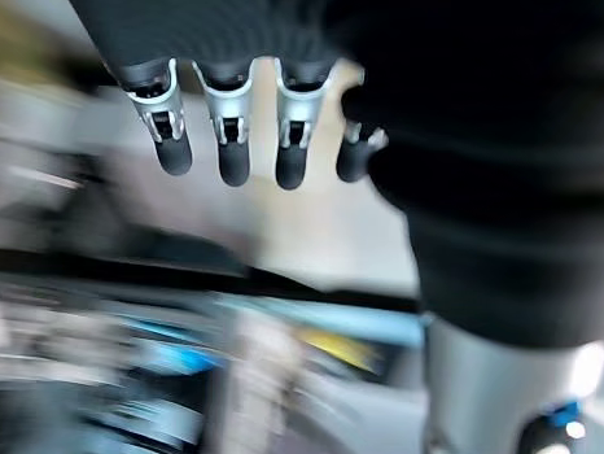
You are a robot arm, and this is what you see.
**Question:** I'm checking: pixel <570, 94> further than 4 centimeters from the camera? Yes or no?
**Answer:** yes

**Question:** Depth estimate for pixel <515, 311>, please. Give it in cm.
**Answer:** 13.2

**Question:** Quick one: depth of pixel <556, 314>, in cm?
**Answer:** 12.7

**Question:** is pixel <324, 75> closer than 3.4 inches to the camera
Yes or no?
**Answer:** no

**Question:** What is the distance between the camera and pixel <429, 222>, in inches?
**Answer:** 4.7

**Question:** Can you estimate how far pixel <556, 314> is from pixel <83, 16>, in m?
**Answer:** 0.148

